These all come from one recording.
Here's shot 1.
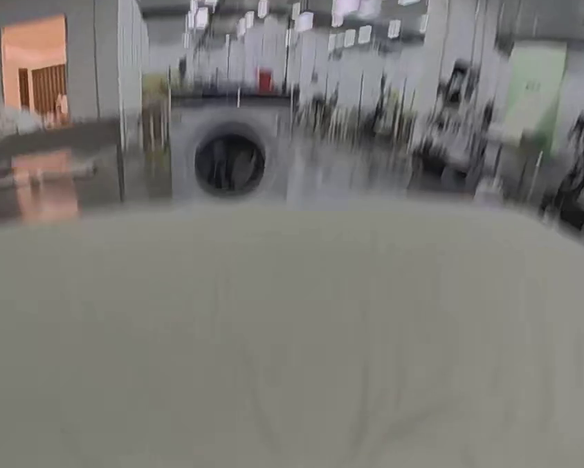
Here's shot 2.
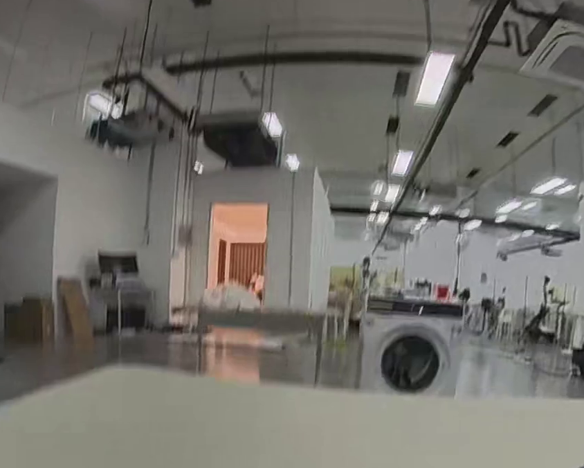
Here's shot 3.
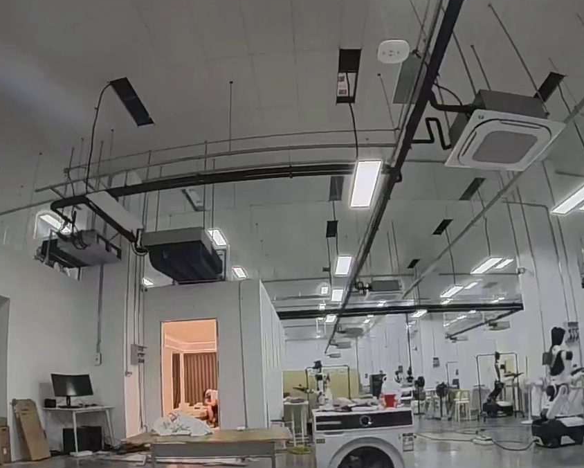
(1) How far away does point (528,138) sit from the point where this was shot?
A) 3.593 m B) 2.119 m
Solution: A
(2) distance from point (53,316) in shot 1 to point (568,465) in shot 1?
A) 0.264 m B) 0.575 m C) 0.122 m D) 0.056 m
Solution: B
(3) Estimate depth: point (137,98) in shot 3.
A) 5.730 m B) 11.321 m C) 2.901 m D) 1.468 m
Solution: A
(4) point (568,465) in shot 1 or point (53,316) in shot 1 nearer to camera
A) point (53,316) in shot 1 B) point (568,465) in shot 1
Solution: B
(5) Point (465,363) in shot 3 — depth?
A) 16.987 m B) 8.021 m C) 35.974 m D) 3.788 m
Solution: B
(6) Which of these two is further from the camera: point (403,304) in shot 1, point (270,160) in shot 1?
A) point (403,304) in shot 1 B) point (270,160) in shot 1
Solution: B
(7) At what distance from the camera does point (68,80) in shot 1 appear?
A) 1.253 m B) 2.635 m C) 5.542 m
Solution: C
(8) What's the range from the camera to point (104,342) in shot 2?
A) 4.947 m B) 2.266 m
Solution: A
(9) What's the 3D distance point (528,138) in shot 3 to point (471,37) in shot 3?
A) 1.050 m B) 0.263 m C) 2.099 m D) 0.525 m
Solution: C
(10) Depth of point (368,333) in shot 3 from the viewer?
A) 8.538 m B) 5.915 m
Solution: A
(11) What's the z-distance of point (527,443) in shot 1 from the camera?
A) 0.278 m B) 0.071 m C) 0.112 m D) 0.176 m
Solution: A
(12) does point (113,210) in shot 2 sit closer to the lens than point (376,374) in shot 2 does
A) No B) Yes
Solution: A
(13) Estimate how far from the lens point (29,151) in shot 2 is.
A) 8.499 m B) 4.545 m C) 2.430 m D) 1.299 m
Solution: B
